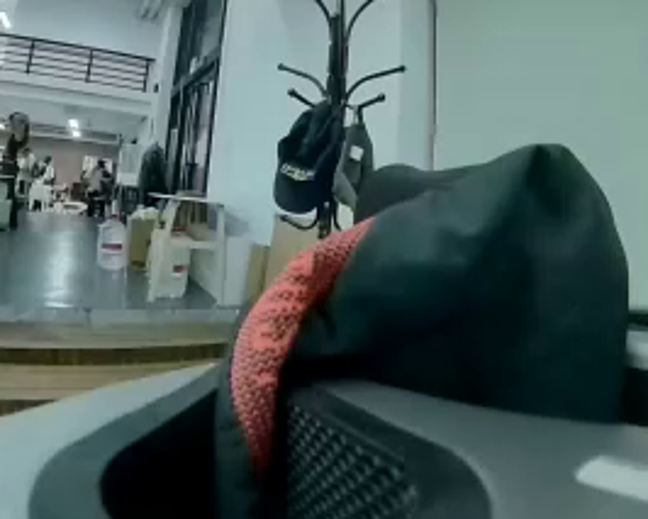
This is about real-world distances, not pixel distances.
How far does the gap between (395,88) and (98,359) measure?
6.685ft

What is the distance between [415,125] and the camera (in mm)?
1581

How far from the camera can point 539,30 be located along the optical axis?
1.20 meters

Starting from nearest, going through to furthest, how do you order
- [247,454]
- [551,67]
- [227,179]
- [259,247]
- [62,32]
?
1. [247,454]
2. [551,67]
3. [259,247]
4. [227,179]
5. [62,32]

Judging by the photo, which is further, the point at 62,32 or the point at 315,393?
the point at 62,32

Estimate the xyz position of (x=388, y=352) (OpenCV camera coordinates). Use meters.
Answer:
(0.019, 0.027, 0.108)

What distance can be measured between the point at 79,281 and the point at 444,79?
2.80 metres

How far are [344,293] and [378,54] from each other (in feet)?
5.82

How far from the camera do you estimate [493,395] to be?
11.5cm

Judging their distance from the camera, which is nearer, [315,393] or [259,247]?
[315,393]

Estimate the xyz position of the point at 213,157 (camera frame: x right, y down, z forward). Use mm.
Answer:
(-1019, -942, 3203)

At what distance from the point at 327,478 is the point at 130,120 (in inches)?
200.49

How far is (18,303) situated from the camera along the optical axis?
1.83m

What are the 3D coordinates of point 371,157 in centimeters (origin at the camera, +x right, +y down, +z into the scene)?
(12.8, -26.0, 93.2)

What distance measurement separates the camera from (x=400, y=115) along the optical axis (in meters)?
1.53

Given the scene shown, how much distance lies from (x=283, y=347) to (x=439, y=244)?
49mm

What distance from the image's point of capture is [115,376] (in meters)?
1.73

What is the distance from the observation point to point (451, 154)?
5.156ft

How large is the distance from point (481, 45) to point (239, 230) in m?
2.03

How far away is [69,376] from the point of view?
1580mm

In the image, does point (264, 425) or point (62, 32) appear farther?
point (62, 32)

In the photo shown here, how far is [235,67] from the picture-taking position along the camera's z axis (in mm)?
2848

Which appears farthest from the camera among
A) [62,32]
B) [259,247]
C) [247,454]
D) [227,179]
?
[62,32]
